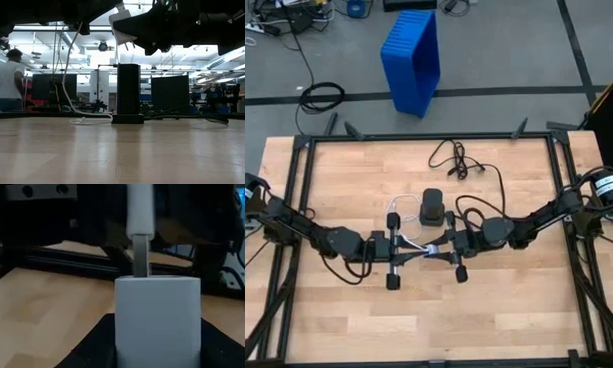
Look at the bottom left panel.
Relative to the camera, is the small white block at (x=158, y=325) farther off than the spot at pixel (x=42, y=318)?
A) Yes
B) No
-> B
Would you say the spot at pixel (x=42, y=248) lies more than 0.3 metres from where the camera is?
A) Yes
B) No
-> A
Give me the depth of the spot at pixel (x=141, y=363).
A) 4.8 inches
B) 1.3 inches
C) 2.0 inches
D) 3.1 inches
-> D
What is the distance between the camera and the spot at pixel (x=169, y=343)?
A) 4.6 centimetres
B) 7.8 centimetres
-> B
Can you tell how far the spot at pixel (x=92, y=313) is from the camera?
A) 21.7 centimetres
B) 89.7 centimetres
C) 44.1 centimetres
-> C
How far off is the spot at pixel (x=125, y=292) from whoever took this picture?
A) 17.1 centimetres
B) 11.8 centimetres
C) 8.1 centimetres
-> C
